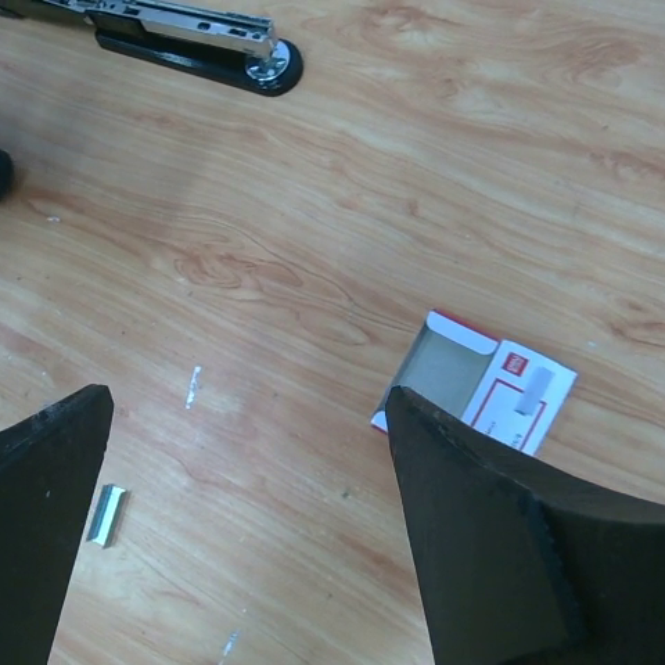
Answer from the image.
Q: The stapler at pixel 226,47: still ahead of the fingertips after they advance 19 cm in the direction they face? Write 1 for yes and 0 for no.
A: 1
Q: L/R offset to the box at pixel 500,387 from the tips, in centimeters? A rough figure will do.
A: right by 12 cm
Q: how far do the fingers have to go forward to get to the box at pixel 500,387
[centimeters] A rough figure will do.
A: 7 cm
Q: Give me the side offset to the stapler at pixel 226,47, measured from the fingertips. [centimeters] A rough figure will do.
A: left by 2 cm
